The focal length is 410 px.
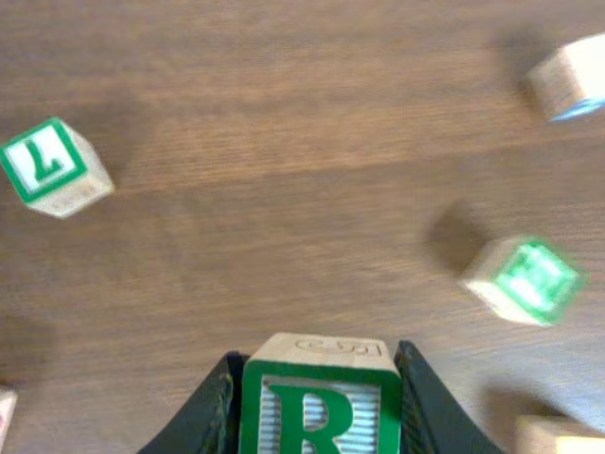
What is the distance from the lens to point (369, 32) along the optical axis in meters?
0.23

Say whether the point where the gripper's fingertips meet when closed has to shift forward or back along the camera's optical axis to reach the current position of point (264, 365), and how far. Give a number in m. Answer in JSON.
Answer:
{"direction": "back", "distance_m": 0.019}

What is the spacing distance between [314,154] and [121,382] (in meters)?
0.15

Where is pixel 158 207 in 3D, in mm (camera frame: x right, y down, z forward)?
(-72, -10, 207)

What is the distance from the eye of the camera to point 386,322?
20.4cm

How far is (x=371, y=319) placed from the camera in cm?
20.4

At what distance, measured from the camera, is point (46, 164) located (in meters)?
0.18

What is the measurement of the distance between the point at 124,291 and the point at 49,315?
36 mm

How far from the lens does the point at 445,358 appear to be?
0.20 metres

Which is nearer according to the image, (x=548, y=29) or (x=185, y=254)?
(x=185, y=254)

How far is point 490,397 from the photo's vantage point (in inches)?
7.93

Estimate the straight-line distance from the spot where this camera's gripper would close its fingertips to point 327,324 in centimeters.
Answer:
10.9

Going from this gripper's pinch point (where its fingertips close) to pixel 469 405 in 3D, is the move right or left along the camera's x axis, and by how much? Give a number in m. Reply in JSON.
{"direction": "right", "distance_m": 0.082}

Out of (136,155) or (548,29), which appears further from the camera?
(548,29)

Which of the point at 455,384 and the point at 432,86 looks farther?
the point at 432,86

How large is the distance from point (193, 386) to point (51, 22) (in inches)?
8.02

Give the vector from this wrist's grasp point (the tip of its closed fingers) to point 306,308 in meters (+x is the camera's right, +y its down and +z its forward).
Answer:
(0.002, 0.006, 0.108)

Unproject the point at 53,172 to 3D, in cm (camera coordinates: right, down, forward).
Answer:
(-10.6, -2.3, 17.6)

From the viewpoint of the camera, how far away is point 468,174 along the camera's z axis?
8.60 inches

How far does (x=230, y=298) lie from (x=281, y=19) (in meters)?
0.15

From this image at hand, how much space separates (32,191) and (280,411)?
0.515 feet

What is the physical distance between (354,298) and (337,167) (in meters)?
0.07

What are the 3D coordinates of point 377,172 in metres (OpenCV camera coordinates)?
(0.040, -0.029, 0.216)

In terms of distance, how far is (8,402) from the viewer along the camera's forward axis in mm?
185

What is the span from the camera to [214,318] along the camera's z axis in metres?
0.20
